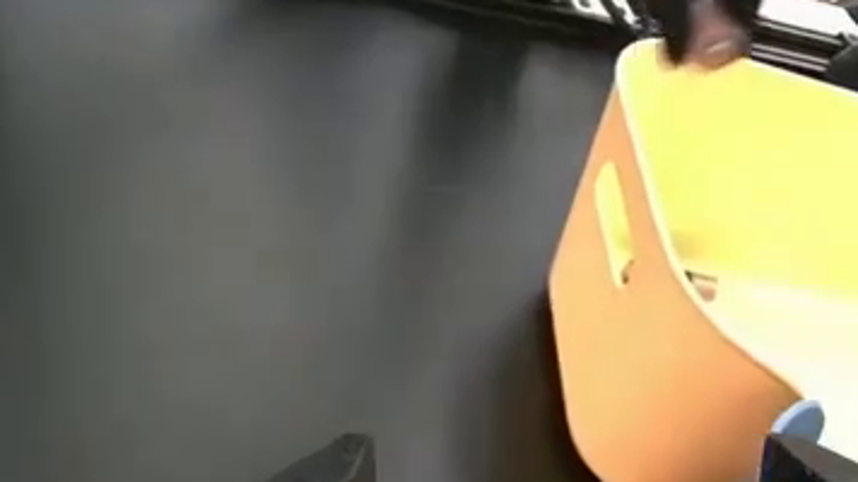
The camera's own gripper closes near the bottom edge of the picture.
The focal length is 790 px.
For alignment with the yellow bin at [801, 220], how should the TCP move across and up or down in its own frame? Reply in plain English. Aligning the claw with the yellow bin at [801, 220] in the gripper's frame takes 158 millimetres right and 34 millimetres down.
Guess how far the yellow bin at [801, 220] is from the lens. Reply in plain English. The yellow bin at [801, 220] sits 424 millimetres from the camera.
